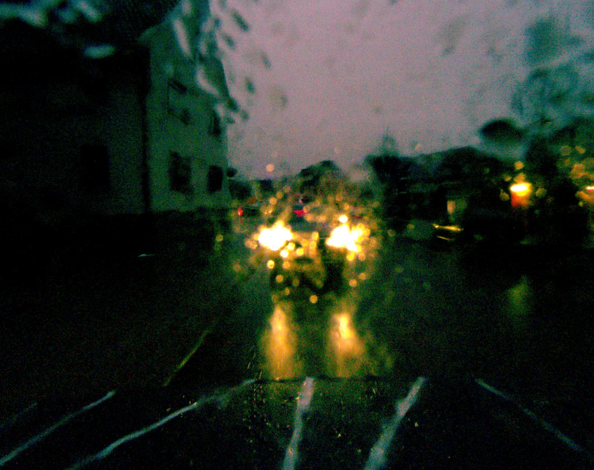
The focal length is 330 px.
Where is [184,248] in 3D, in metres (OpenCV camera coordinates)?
(-4.34, 0.49, 13.01)

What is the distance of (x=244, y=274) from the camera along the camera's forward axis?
8.42 meters

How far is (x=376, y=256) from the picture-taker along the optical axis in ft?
36.1

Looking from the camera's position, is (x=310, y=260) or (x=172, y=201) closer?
(x=310, y=260)

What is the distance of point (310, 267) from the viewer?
23.5 ft

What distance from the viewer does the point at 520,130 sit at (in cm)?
913

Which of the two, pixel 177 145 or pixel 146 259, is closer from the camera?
pixel 146 259

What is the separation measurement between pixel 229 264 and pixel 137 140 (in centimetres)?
510

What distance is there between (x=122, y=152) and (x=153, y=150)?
98cm

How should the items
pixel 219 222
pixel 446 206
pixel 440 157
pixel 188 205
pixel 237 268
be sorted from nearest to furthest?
pixel 237 268
pixel 188 205
pixel 219 222
pixel 446 206
pixel 440 157

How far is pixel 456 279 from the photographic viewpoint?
7.42 m

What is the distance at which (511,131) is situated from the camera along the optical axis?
9.42 metres

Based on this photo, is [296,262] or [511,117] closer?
[296,262]

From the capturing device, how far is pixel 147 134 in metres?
10.6

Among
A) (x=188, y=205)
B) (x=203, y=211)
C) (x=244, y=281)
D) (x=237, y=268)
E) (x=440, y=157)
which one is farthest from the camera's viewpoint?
(x=440, y=157)

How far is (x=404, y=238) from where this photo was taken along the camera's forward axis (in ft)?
55.2

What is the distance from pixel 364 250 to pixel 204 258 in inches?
221

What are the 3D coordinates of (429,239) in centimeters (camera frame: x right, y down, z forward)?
(635, 22, 1572)

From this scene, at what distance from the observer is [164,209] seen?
1169 centimetres

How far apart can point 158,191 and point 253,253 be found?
3.89 metres

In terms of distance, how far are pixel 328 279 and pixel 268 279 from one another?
4.68 ft

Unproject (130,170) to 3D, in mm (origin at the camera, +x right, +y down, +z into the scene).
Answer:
(-5390, -2070, 10806)

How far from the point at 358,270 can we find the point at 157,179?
731 centimetres
